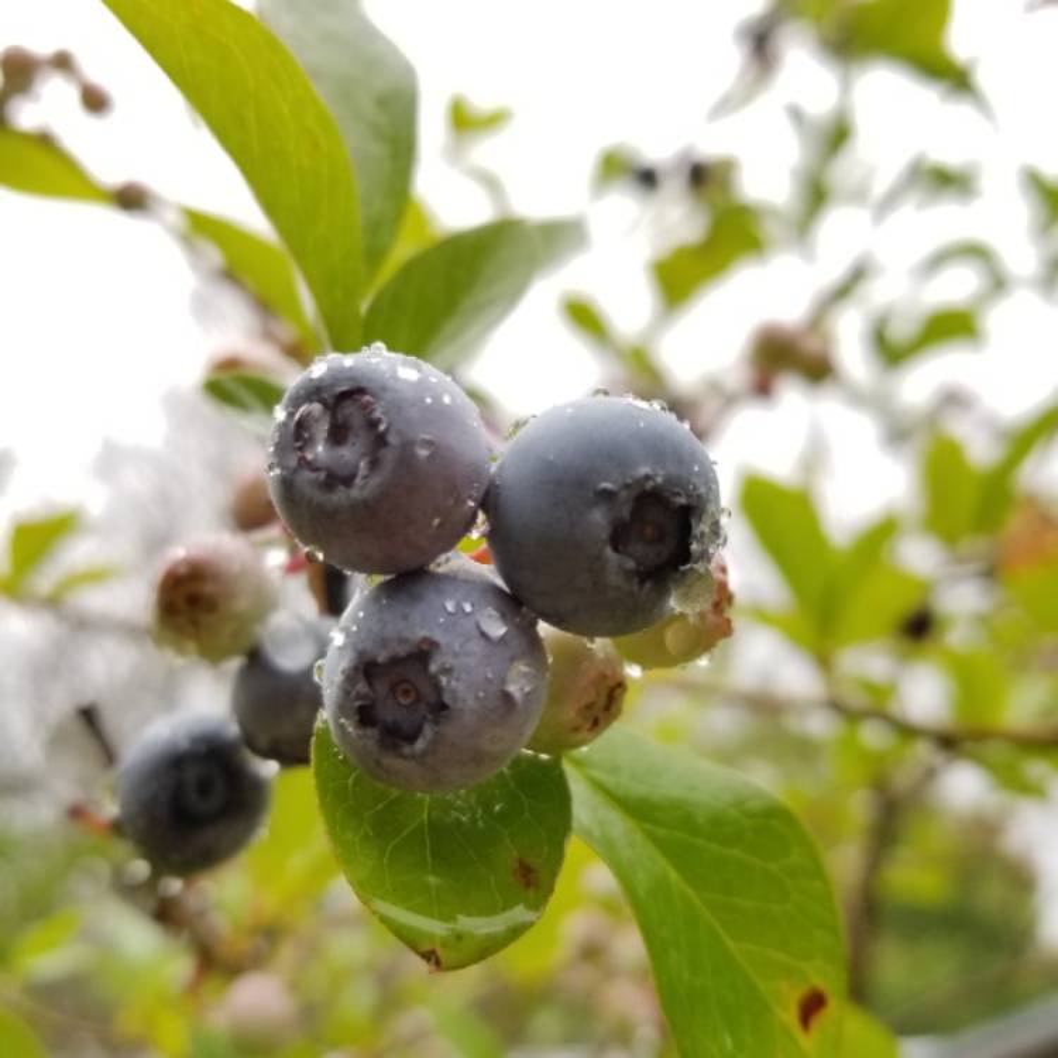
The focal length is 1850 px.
how long the cluster of blueberry at column 432, row 603 is? Report lengths in mm. No need to be exact. Number only.
Answer:
43
How wide is the blueberry at column 604, row 515, for grasping purposes? Report lengths in mm. No need to be exact. Number only.
Answer:
15
Kindly provide the distance between the blueberry at column 604, row 515 and the small green fruit at column 579, row 691. Report lengths in mm. No need to be exact. Number only.
Answer:
16
